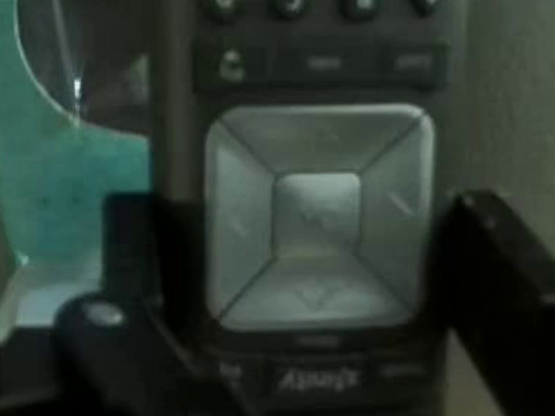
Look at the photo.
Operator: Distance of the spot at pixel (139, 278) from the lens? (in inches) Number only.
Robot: 5.3
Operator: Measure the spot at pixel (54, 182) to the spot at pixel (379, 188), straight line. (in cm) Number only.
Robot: 10.7
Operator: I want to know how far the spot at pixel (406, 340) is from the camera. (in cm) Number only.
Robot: 17.0
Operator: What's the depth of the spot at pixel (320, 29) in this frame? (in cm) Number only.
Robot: 15.6
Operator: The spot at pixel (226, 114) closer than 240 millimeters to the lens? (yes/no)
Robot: yes
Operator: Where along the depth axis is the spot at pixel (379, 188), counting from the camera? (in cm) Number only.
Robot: 16.4
